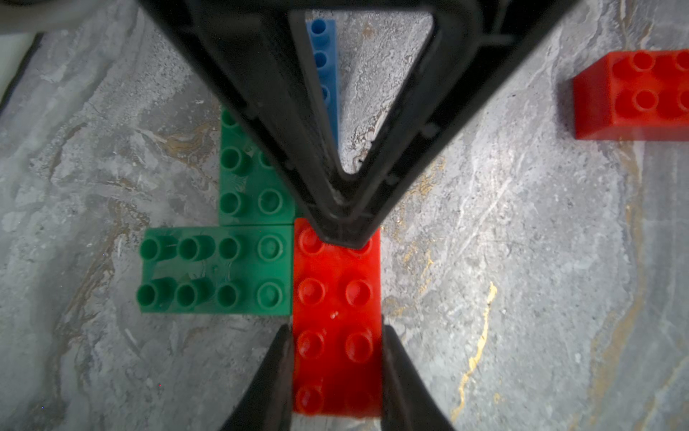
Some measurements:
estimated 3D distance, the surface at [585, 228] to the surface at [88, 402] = 27 centimetres
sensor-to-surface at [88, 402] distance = 13 centimetres
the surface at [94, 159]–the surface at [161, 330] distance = 10 centimetres
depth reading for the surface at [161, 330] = 13 centimetres
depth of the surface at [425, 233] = 12 centimetres
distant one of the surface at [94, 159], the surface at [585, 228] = the surface at [94, 159]
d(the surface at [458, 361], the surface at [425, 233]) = 6 centimetres
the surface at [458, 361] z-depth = 12 centimetres
